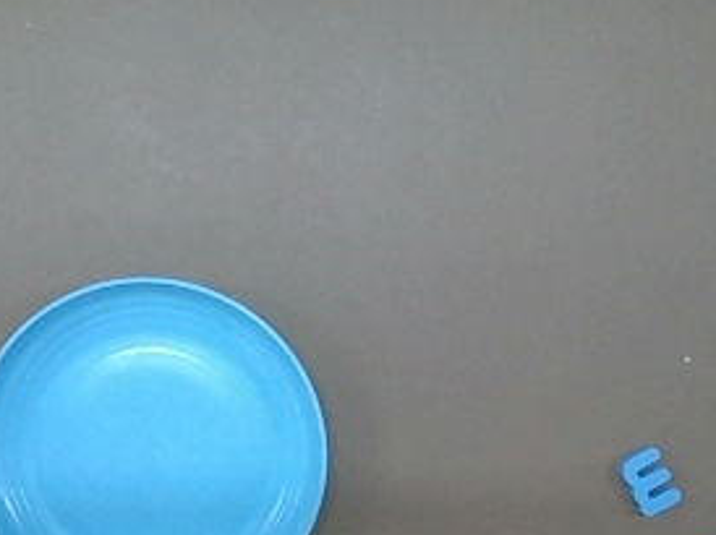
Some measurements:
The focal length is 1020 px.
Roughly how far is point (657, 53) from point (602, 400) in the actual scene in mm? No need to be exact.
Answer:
195 mm
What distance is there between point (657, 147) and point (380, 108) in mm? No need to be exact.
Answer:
156 mm
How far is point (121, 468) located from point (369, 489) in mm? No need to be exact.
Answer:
143 mm
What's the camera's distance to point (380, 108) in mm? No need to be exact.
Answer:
583 mm
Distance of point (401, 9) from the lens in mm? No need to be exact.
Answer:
585 mm
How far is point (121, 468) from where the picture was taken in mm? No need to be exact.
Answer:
557 mm
